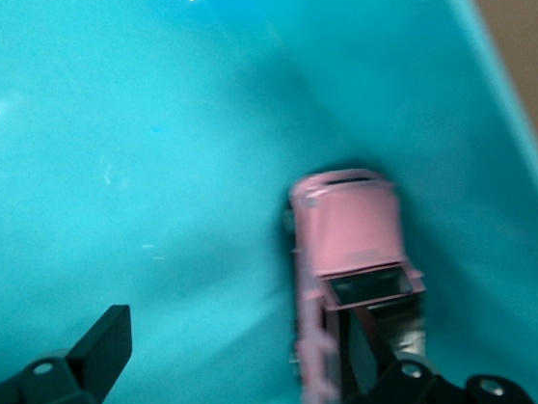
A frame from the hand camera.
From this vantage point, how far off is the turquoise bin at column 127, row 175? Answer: 15.8 centimetres
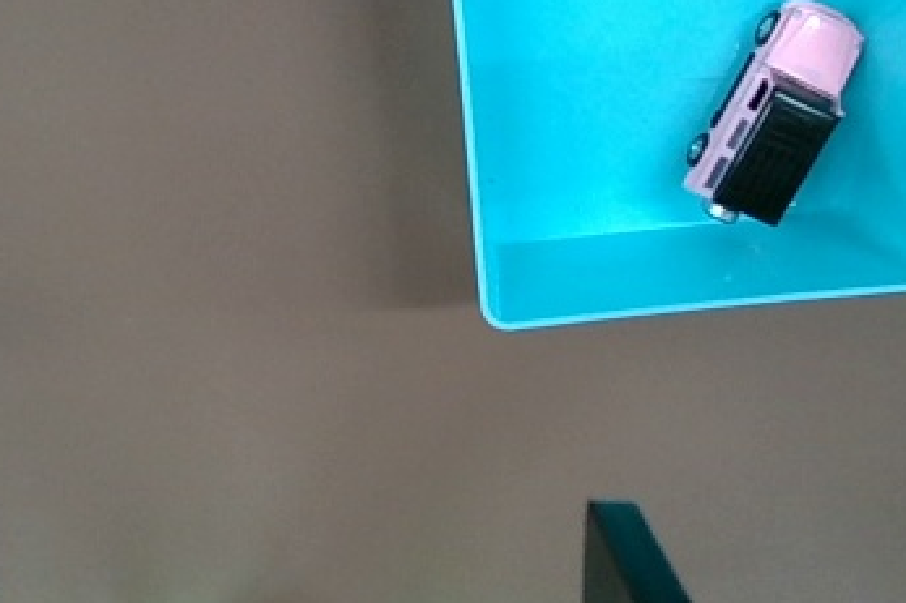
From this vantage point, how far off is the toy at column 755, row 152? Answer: 49.9 centimetres
